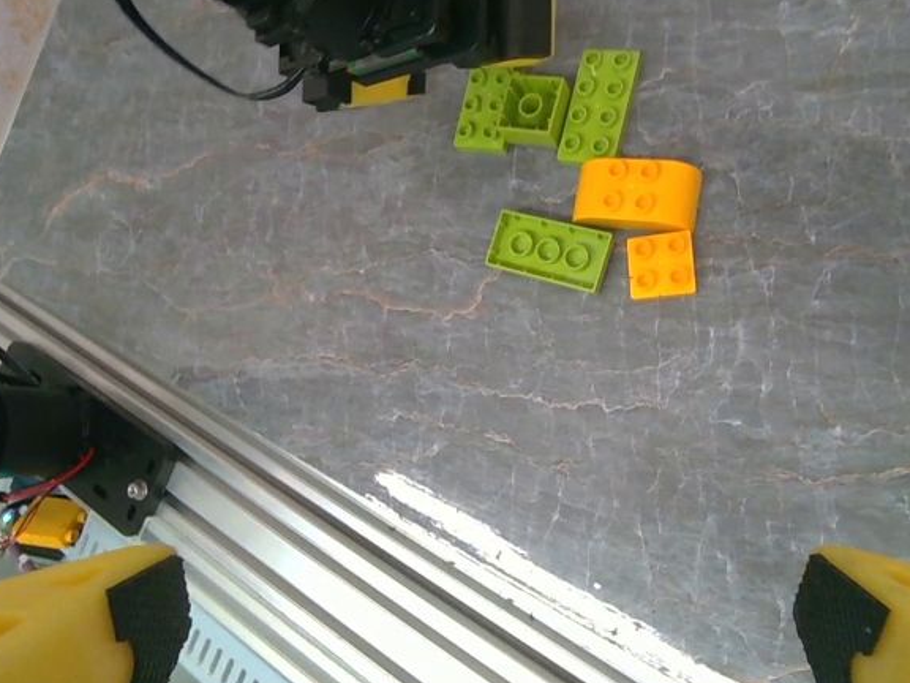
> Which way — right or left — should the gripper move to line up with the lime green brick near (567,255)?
right
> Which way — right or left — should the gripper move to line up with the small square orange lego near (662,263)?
right
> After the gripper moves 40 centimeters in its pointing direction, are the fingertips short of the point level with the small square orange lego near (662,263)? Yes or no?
no
